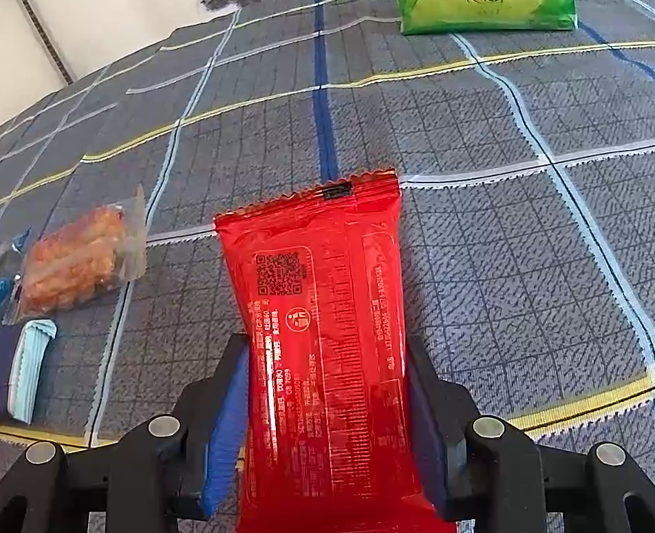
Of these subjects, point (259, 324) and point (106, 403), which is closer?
point (259, 324)

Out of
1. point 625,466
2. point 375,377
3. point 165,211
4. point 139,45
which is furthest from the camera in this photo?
point 139,45

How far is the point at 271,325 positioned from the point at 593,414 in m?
0.10

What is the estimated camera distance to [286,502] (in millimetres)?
98

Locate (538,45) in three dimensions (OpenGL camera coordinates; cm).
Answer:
(14.2, 14.4, -22.9)

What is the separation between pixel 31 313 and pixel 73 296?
1.42 inches

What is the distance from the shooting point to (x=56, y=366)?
0.555ft

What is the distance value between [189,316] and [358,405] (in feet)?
0.30

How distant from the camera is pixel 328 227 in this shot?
0.12m

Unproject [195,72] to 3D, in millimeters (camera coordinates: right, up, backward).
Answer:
(-121, 175, -344)

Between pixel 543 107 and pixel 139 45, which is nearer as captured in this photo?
pixel 543 107

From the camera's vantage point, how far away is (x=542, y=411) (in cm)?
10.8

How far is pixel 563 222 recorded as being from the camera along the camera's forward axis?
0.477 ft

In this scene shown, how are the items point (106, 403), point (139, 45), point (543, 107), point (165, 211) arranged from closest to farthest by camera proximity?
point (106, 403) → point (543, 107) → point (165, 211) → point (139, 45)

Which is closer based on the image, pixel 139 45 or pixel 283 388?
pixel 283 388

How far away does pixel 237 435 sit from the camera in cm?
9.3

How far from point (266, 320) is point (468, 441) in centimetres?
6.2

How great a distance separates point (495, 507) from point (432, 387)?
0.04m

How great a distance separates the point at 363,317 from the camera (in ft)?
0.36

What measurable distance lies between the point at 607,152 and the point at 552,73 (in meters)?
0.08

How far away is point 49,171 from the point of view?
0.32 m

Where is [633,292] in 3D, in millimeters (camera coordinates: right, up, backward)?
(106, -11, -119)

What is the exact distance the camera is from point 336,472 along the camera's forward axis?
0.325 feet
